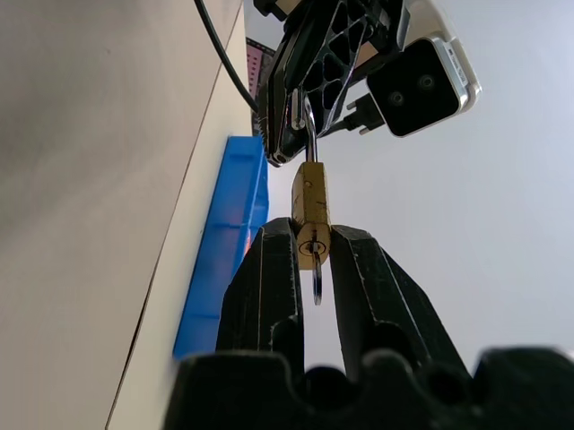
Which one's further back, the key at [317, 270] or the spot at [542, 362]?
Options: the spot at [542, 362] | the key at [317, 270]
the key at [317, 270]
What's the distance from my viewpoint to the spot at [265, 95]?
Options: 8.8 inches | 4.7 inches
4.7 inches
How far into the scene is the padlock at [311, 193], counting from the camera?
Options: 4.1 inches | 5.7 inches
4.1 inches
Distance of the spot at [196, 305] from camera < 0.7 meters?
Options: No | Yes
Yes
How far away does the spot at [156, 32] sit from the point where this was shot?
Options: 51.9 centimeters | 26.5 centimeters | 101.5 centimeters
26.5 centimeters
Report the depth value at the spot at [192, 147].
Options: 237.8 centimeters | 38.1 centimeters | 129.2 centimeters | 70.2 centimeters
38.1 centimeters
